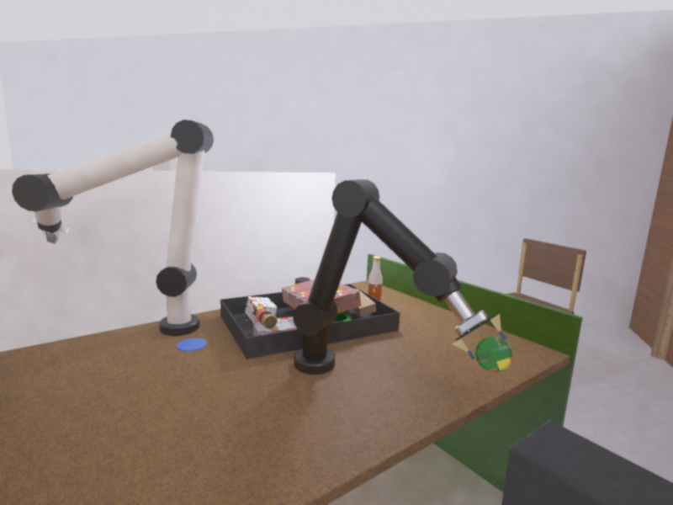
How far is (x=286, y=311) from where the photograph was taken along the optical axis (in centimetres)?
174.0

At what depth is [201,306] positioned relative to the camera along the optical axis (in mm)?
2080

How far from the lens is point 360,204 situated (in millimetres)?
1078

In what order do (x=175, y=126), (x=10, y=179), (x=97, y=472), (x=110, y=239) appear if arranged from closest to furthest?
(x=97, y=472) < (x=175, y=126) < (x=10, y=179) < (x=110, y=239)

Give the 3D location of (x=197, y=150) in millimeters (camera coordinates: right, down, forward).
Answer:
(-457, -335, 1342)

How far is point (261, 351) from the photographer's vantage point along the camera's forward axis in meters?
1.342

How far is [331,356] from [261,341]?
235 millimetres

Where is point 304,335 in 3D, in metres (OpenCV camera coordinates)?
(-0.100, 0.256, 1.264)

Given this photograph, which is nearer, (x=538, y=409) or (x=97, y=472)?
(x=97, y=472)

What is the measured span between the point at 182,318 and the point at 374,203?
859mm

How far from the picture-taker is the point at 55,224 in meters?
1.359

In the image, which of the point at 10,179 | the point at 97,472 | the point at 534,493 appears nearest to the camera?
the point at 97,472

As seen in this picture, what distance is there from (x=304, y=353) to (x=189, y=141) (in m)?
0.776

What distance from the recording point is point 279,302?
5.816 ft

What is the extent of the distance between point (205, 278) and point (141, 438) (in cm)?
118.1

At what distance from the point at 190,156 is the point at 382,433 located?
1.035 metres

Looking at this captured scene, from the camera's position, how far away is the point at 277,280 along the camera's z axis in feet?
7.622

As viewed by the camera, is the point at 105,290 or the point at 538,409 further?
the point at 105,290

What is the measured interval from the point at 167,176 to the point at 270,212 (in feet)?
1.823

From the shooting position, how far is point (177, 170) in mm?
1382

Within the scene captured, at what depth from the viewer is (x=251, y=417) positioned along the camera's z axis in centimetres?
103.0

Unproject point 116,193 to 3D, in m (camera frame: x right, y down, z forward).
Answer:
(-0.939, -0.253, 1.747)
